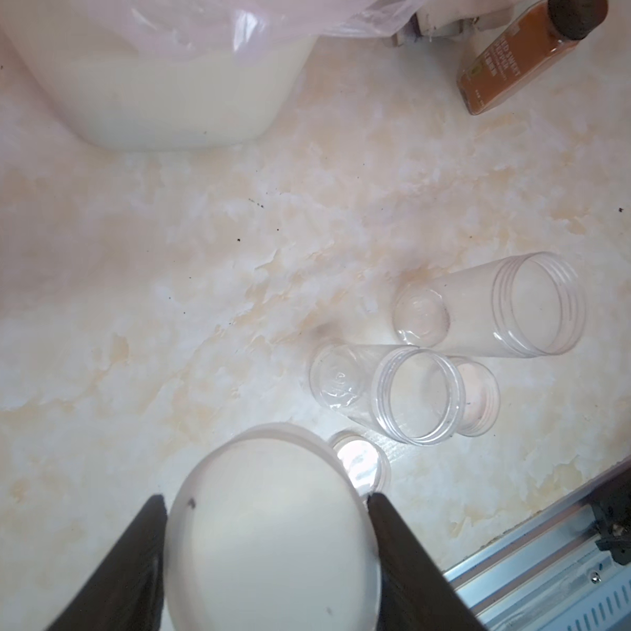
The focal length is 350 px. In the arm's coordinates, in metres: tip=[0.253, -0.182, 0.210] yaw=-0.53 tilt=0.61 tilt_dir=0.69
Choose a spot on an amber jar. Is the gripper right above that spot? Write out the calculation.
Amber jar: pixel (555, 24)
Spot straight below the gripper: (266, 508)
Gap right in the image ≈ 0.256 m
Gap up in the image ≈ 0.274 m
Image right, in the arm's axes = (cos(yaw), sin(yaw)) = (cos(-0.53), sin(-0.53)) = (0.863, -0.506)
Image up, in the arm's axes = (-sin(yaw), cos(yaw)) = (0.506, 0.863)
Move = gap right × image right + gap up × image up = 0.256 × (0.863, -0.506) + 0.274 × (0.506, 0.863) = (0.360, 0.107) m
Target = tip + move = (0.253, -0.182) + (0.360, 0.107) = (0.613, -0.075) m
Distance to move = √(0.360² + 0.107²) = 0.376 m
Lined up (within 0.02 m)? 0.376 ≥ 0.02, so no
